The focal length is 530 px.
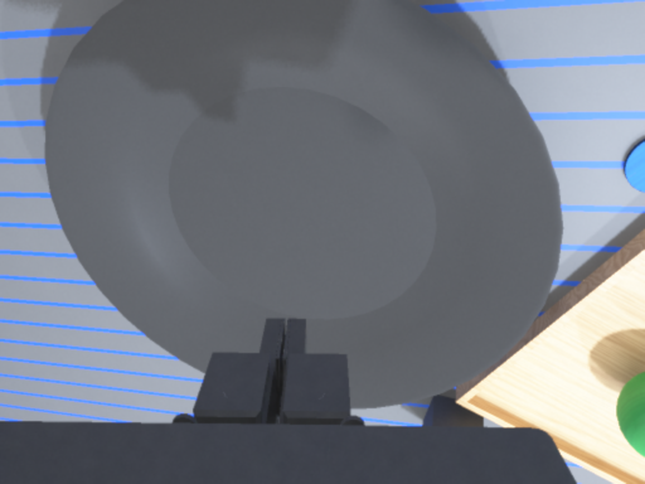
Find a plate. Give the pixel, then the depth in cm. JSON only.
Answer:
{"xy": [306, 185], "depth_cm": 22.9}

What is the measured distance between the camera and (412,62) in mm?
176

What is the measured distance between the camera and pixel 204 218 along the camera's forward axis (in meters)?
0.253

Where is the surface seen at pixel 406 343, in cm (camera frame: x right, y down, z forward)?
(4.2, 5.0, 26.2)

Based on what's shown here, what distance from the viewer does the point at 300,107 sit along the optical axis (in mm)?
208

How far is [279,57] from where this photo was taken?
0.633 feet

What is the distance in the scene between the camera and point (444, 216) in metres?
0.222

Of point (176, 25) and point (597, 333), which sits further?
point (597, 333)

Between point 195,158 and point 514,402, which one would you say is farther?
point 514,402

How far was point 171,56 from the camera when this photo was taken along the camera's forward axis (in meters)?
0.196

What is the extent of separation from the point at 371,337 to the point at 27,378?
0.894 ft

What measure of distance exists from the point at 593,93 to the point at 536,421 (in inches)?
7.25

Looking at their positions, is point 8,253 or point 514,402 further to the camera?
point 8,253

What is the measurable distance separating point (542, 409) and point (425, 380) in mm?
74

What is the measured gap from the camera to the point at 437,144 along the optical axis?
0.656ft

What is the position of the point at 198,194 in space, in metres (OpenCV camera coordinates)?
(-0.058, -0.022, 0.245)

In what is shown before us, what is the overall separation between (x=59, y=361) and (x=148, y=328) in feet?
0.411

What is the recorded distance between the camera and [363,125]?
8.14 inches
